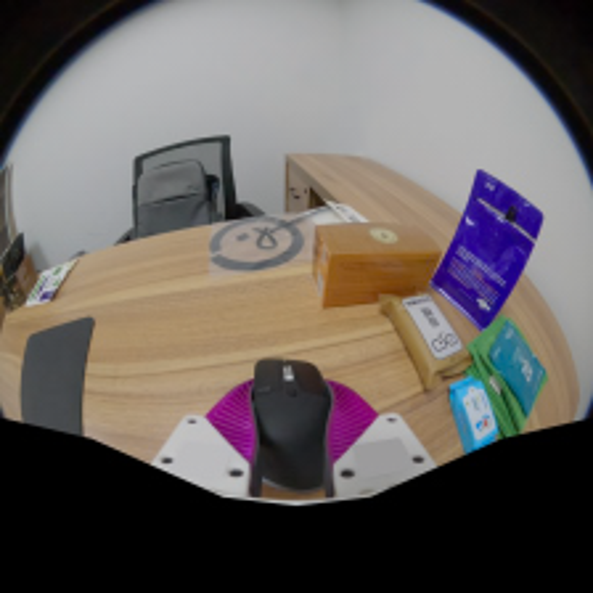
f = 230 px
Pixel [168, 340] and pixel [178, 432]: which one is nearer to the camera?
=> Pixel [178, 432].
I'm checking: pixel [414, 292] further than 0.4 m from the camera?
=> Nope.
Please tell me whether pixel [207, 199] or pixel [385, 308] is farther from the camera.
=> Pixel [207, 199].
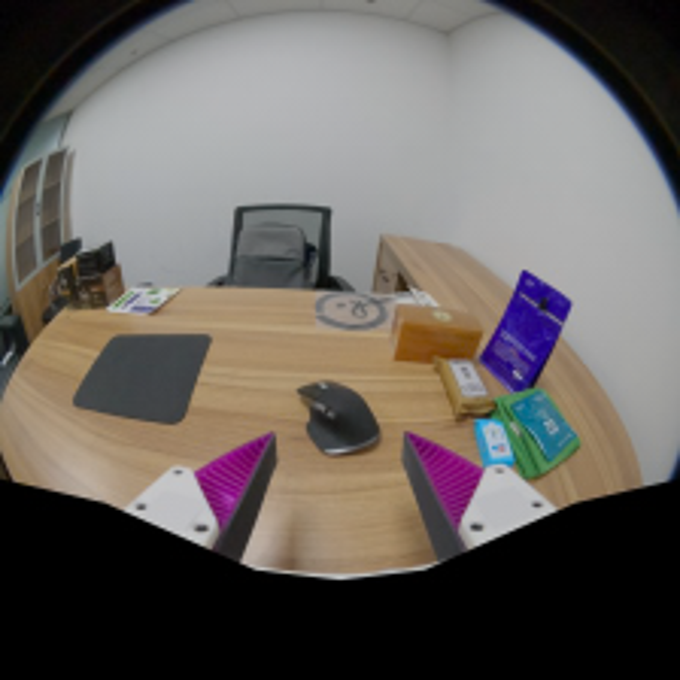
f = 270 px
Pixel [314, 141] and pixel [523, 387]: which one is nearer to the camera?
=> Pixel [523, 387].
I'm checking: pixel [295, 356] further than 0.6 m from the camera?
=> Nope.
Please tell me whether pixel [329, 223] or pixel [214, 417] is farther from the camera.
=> Pixel [329, 223].
